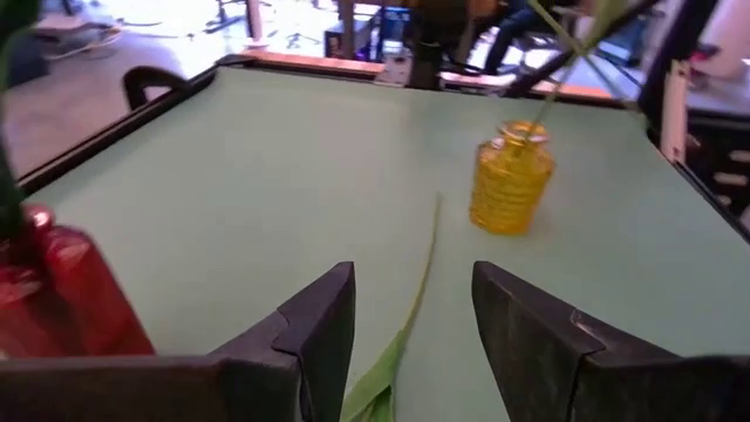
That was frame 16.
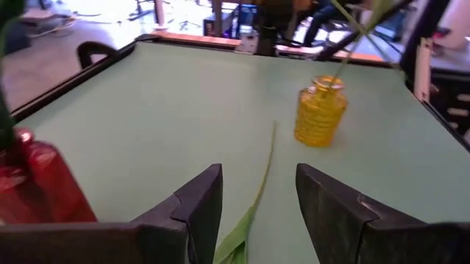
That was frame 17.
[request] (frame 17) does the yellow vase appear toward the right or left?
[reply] right
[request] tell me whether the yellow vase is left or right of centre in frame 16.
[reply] right
